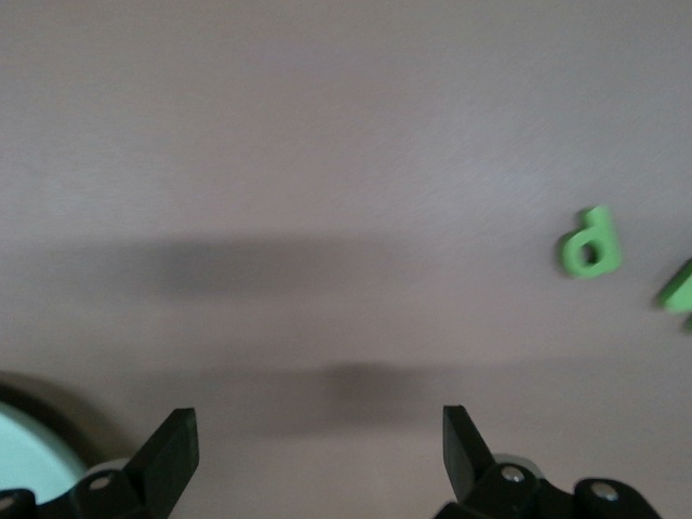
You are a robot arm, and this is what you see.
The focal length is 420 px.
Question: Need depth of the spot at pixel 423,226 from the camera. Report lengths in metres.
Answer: 0.211 m

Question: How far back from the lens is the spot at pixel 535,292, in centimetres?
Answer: 21.2 cm

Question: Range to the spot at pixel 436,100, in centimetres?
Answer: 20.4 cm

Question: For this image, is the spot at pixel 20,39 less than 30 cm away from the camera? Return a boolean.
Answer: True

